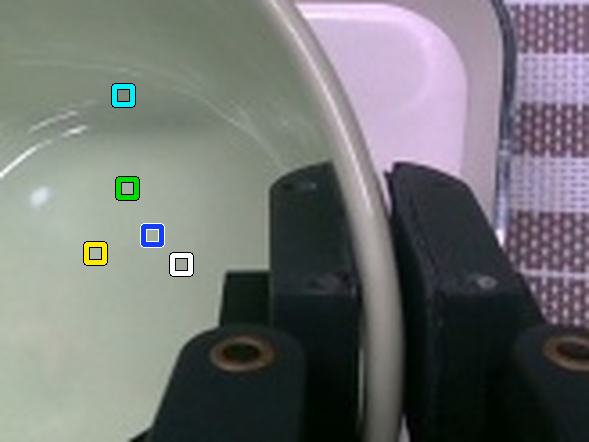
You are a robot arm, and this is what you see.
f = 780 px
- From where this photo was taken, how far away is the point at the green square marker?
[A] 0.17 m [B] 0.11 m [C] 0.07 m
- A
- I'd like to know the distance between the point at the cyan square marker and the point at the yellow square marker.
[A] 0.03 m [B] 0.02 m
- A
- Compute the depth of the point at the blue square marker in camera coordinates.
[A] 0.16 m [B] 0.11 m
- A
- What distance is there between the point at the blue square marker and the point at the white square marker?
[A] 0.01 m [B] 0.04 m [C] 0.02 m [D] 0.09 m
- A
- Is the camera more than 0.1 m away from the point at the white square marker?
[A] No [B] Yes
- B
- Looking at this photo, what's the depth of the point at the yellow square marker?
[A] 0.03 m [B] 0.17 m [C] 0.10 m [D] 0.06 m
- B
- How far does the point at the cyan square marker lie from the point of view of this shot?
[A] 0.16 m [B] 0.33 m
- A
